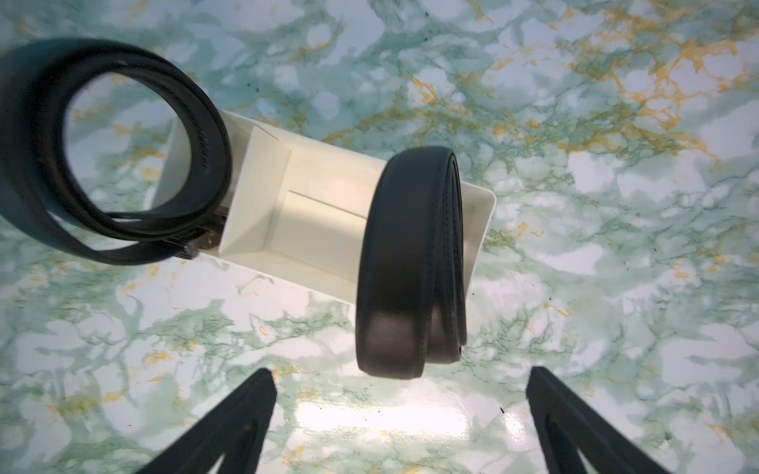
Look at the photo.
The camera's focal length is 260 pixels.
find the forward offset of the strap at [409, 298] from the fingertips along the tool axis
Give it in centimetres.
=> About 3.3 cm.
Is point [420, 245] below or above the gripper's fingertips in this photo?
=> Above.
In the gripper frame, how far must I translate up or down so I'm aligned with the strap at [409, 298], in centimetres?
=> Up by 0.9 cm.
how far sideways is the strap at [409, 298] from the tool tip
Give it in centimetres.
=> Right by 0.6 cm.
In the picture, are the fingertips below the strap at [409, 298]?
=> Yes.
